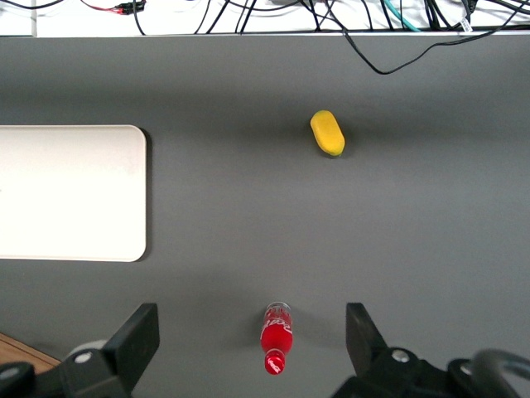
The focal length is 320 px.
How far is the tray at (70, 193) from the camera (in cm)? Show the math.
Actual span ≈ 26.9 cm
Opposite edges: (73, 125), (73, 259)
Span in the image = 259 − 125 = 134 px
Distance = focal length × actual span / span in the image = 320 × 26.9 / 134 = 64.2 cm
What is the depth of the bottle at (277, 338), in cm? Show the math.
Actual span ≈ 5.3 cm
Opposite edges: (260, 338), (293, 338)
Span in the image = 293 − 260 = 33 px
Distance = focal length × actual span / span in the image = 320 × 5.3 / 33 = 51.4 cm
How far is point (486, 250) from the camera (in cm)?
59.6
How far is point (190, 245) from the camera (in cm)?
62.5
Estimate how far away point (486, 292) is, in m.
0.598
